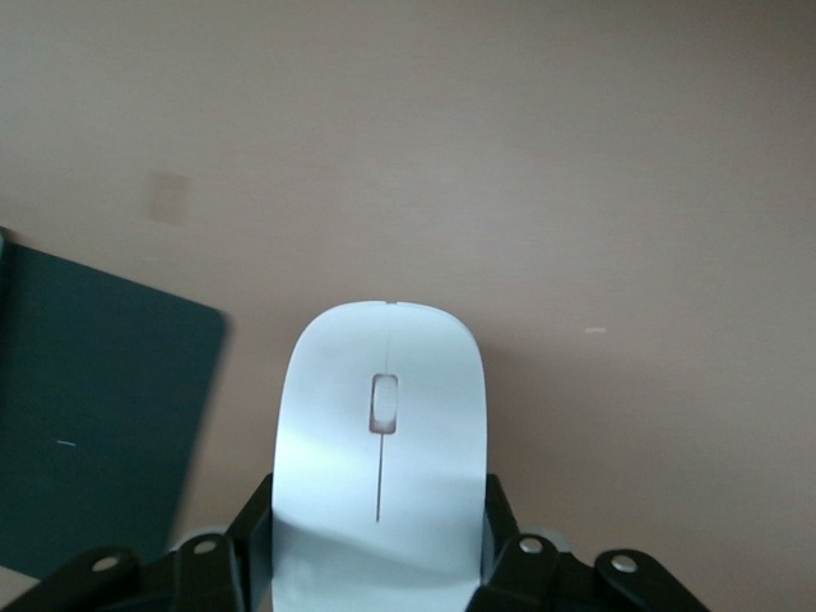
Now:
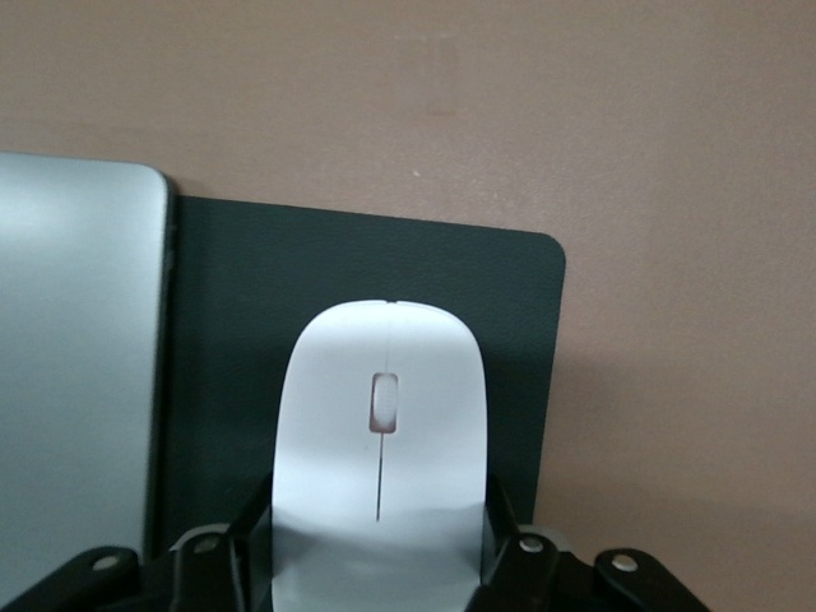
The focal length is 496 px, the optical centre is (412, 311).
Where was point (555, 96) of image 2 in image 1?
[243, 224]
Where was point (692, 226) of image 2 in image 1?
hidden
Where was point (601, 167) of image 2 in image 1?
[264, 274]
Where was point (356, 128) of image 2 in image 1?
[123, 221]
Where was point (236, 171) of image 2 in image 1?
[51, 234]
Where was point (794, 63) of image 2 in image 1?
[391, 231]
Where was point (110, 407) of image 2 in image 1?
out of view
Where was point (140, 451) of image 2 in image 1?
out of view
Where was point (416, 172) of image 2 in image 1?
[154, 256]
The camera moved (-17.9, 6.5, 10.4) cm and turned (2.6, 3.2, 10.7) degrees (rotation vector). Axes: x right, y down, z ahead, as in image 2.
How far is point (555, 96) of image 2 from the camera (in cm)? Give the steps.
Same point in image 1: (243, 224)
Lens distortion: small
With the camera's turn undone = (243, 224) rotated by (-2.6, -3.2, -10.7) degrees = (201, 281)
Shift in x = 201 - 555 = -354 px
Pixels from centre = 201 - 412 = -211 px
Depth = (focal length · move right - pixels from centre · move ahead) / shift = (496 · (-17.9) - (-211) · 10.4) / (-354) = (-8878.4 - (-2194.4)) / (-354) = -6684 / (-354) = 18.9 cm
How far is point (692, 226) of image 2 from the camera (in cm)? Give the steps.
Same point in image 1: hidden, so can't triangulate
Estimated depth ≈ 18.9 cm
